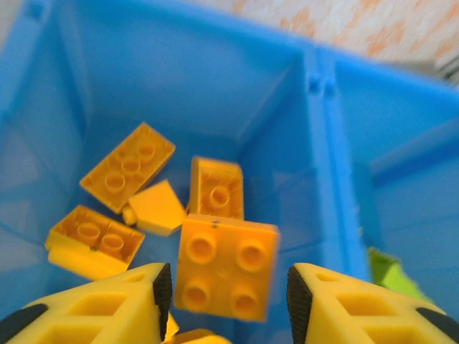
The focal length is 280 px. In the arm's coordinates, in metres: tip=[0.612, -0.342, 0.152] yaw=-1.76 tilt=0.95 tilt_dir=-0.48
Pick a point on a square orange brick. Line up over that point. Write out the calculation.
Square orange brick: pixel (226, 266)
Going straight down, the gripper lands at: (213, 280)
Gap right in the image ≈ 0.004 m
Gap up in the image ≈ 0.005 m
Image right, in the arm's axes = (cos(yaw), sin(yaw)) = (cos(-1.76), sin(-1.76)) = (-0.188, -0.982)
Image up, in the arm's axes = (-sin(yaw), cos(yaw)) = (0.982, -0.188)
Move = gap right × image right + gap up × image up = 0.004 × (-0.188, -0.982) + 0.005 × (0.982, -0.188) = (0.004, -0.005) m
Goal = tip + move = (0.612, -0.342) + (0.004, -0.005) = (0.616, -0.347) m
Length of the move = √(0.004² + (-0.005)²) = 0.006 m
Lined up before moving (within 0.02 m)? 0.006 < 0.02, so yes
